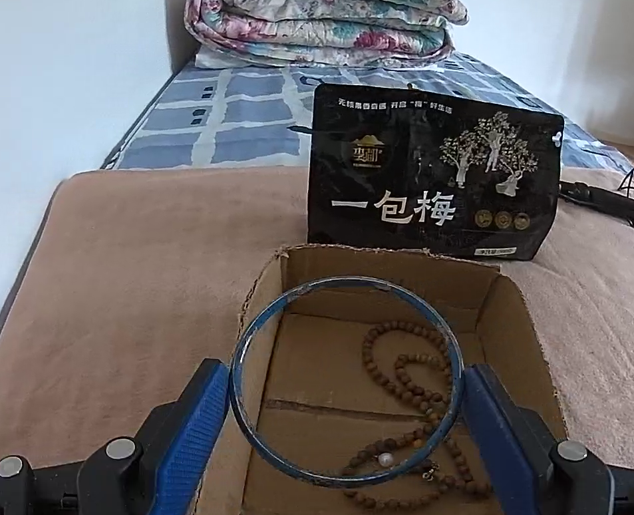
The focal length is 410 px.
<question>Determine the distance from the spot at pixel (159, 315) to the open cardboard box at (531, 335). Answer in inches. Leave out the unit.</question>
<answer>10.5</answer>
<question>The open cardboard box at (531, 335) and the black snack bag at (434, 175): which one is nearer to the camera?</question>
<answer>open cardboard box</answer>
<question>What distance separates the pink blanket at (128, 308) from the camera, in inches? Leave out the unit.</question>
<answer>12.1</answer>
